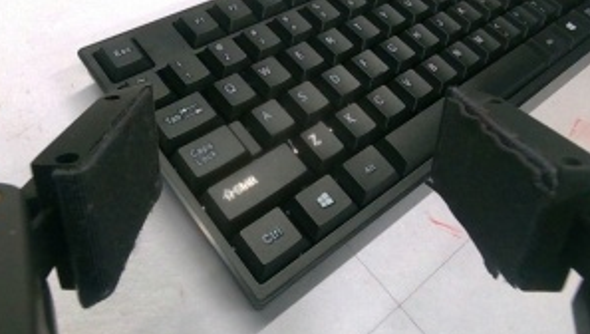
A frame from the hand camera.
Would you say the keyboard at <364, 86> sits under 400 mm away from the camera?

yes

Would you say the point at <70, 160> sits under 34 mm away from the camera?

no

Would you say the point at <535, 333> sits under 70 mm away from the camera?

no

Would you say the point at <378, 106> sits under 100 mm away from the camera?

no

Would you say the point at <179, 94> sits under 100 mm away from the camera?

no

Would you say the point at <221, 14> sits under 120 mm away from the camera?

no

